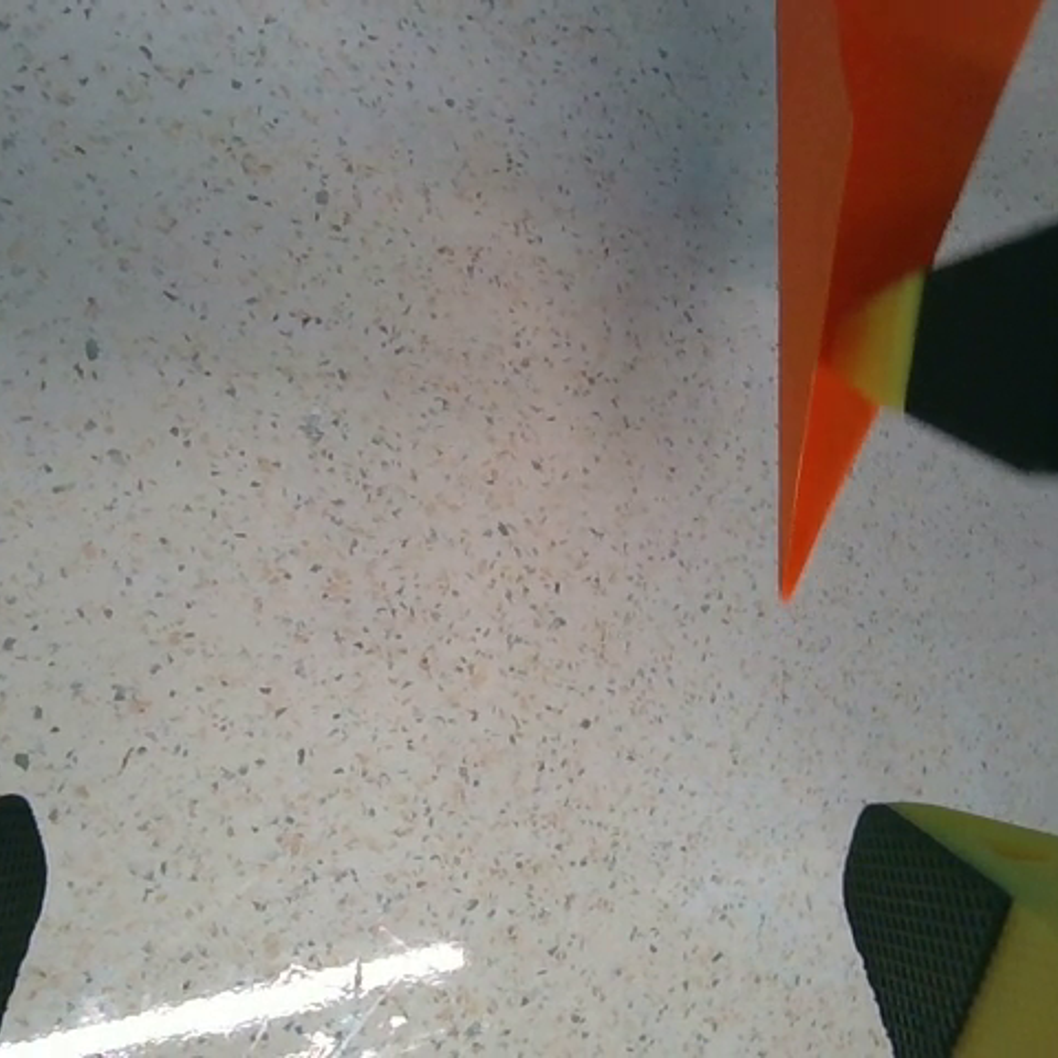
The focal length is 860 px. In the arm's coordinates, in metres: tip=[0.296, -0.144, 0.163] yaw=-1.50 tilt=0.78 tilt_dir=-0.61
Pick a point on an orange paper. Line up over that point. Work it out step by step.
Orange paper: at (887, 87)
Going straight down, the gripper lands at: (135, 711)
Gap right in the image ≈ 0.164 m
Gap up in the image ≈ 0.165 m
Image right, in the arm's axes = (cos(yaw), sin(yaw)) = (cos(-1.50), sin(-1.50)) = (0.071, -0.997)
Image up, in the arm's axes = (-sin(yaw), cos(yaw)) = (0.997, 0.071)
Move = gap right × image right + gap up × image up = 0.164 × (0.071, -0.997) + 0.165 × (0.997, 0.071) = (0.176, -0.152) m
New position = tip + move = (0.296, -0.144) + (0.176, -0.152) = (0.472, -0.296) m
Length of the move = √(0.176² + (-0.152)²) = 0.233 m
Already lined up (within 0.02 m)? 0.233 ≥ 0.02, so no
